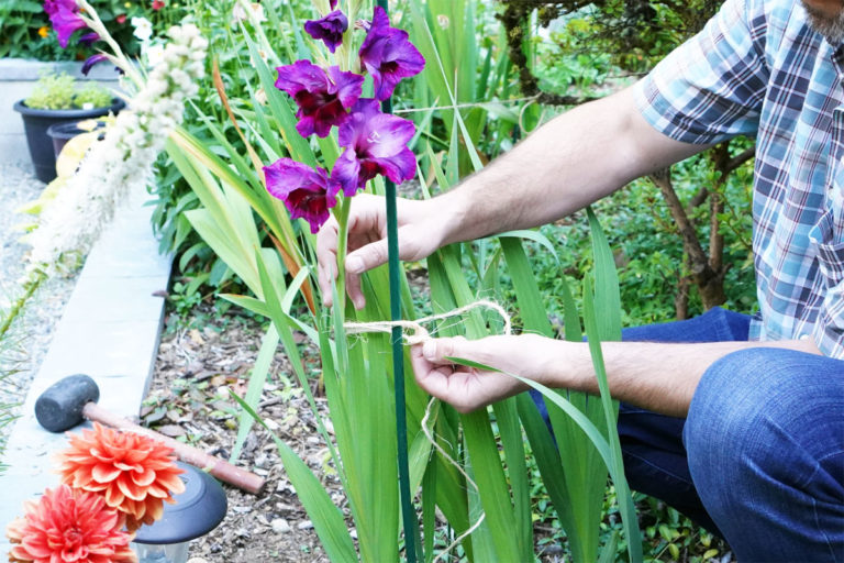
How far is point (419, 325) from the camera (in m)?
1.14
